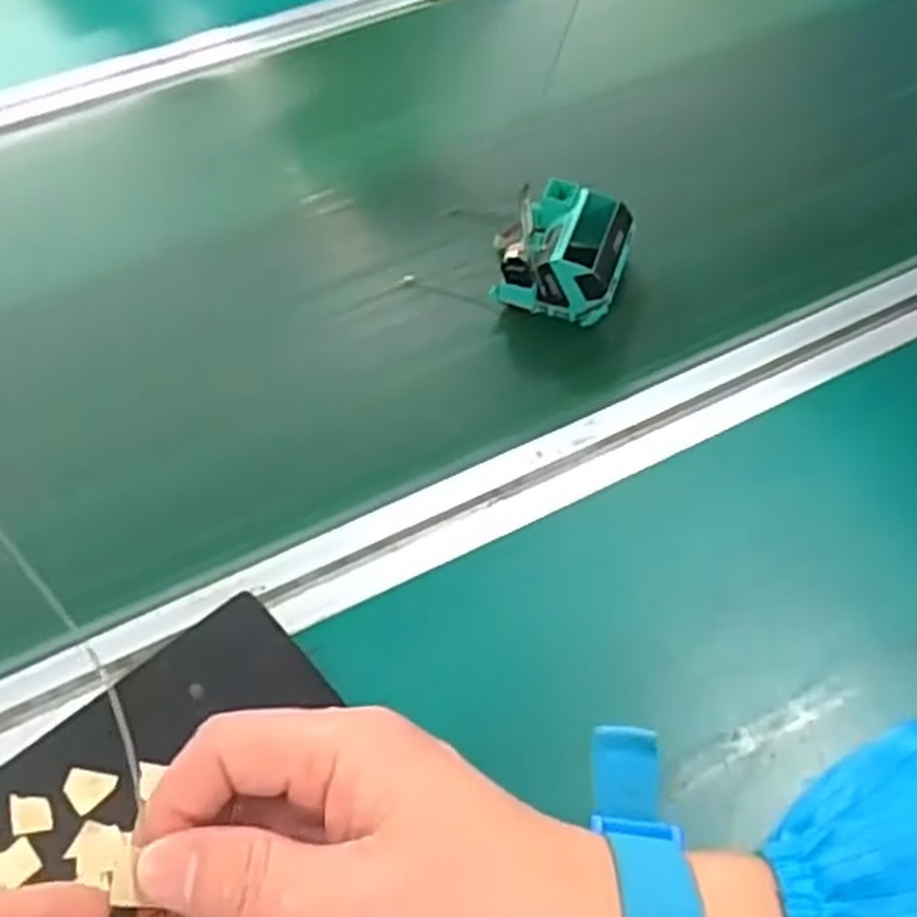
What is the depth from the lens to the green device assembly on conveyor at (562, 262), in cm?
49.8
